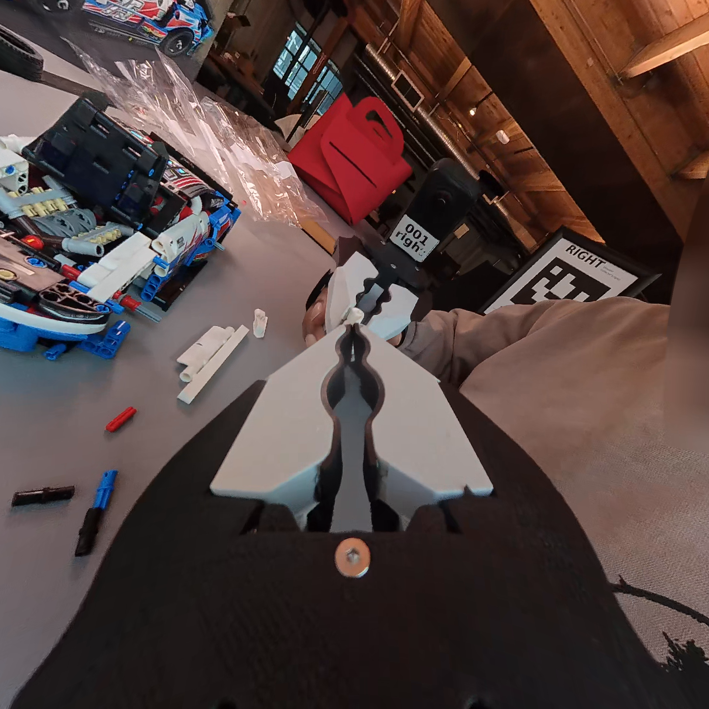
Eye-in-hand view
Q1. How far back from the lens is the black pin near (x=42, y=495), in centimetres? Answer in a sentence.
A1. Its depth is about 11.1 centimetres.

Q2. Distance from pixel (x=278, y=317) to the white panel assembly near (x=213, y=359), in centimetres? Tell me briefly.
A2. Roughly 12.9 centimetres in a straight line.

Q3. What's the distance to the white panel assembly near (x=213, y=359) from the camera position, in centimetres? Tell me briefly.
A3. Roughly 21.4 centimetres from the viewpoint.

